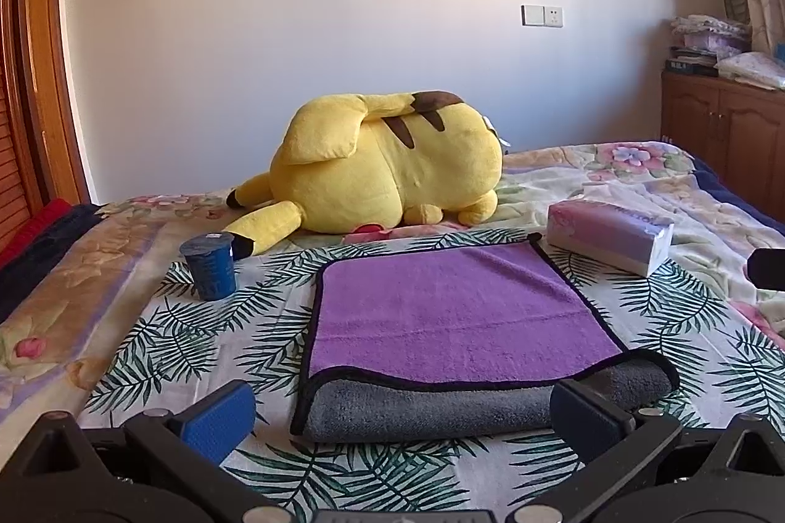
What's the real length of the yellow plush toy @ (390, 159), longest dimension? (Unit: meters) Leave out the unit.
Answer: 0.37
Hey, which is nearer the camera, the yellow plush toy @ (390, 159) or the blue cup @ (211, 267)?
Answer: blue cup
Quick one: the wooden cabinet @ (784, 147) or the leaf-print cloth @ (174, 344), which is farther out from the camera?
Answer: wooden cabinet
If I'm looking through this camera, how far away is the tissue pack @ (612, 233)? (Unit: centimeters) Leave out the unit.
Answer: 52
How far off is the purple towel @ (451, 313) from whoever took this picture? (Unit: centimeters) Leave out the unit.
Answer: 45
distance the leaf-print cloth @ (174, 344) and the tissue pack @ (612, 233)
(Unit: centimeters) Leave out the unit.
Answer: 51
